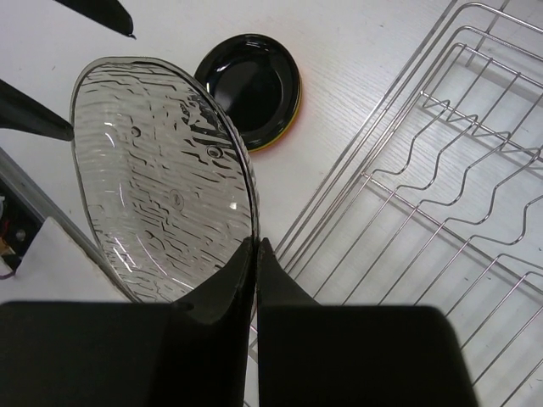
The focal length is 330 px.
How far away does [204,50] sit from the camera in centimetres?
47.1

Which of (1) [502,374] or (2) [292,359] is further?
(1) [502,374]

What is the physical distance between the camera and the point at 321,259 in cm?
41.3

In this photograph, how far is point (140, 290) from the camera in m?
0.202

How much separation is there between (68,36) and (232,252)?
1.921ft

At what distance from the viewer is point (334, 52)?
415 millimetres

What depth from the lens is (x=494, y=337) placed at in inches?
13.92

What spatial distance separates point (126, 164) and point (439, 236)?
1.093 ft

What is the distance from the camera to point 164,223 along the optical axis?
192mm

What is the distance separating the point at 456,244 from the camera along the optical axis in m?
0.368

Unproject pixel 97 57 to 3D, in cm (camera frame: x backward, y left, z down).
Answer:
(-52.9, 28.1, -24.4)

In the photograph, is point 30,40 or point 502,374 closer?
point 502,374

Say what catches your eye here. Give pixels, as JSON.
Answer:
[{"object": "clear plate", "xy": [161, 178]}]

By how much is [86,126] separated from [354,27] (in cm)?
35.3

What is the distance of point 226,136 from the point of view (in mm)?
148

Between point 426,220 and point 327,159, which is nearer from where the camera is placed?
point 426,220

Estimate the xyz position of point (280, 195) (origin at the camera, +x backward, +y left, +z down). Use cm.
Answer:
(-43.2, -1.1, -1.7)

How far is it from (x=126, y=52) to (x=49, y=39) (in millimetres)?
169
